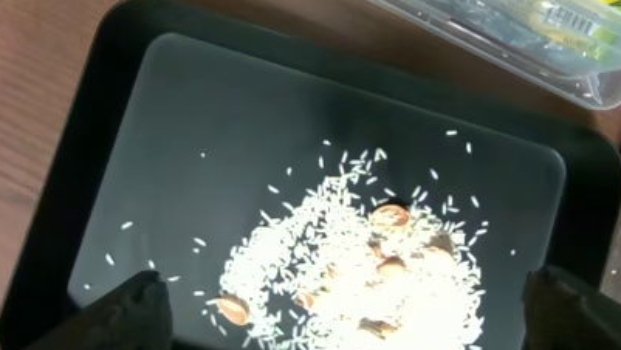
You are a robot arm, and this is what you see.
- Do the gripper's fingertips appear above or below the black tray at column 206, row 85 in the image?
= below
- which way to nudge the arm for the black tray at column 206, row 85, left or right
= left
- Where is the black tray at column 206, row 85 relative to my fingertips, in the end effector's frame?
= 0.075 meters to the left; 0.035 meters down; 0.187 meters forward
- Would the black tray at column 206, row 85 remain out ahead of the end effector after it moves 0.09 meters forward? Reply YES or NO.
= YES
